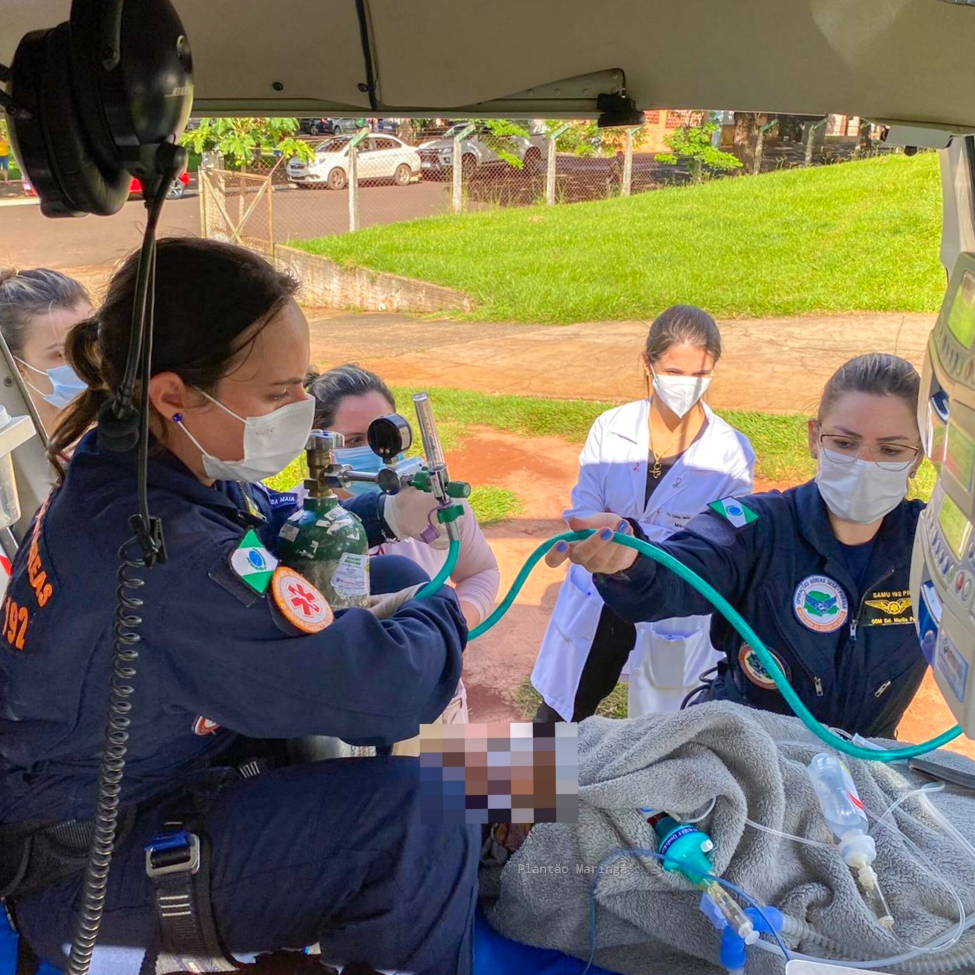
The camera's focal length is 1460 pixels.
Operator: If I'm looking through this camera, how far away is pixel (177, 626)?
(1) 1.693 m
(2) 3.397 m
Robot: 1
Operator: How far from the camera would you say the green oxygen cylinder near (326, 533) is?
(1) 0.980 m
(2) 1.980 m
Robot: 2
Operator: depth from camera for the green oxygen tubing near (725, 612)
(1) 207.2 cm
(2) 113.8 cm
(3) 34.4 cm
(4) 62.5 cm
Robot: 1
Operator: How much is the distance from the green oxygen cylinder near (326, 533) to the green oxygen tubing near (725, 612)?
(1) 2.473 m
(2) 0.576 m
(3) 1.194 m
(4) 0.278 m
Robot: 2
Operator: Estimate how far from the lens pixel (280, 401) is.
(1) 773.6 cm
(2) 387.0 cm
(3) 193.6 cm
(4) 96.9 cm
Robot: 3
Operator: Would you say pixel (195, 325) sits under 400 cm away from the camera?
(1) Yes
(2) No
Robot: 1
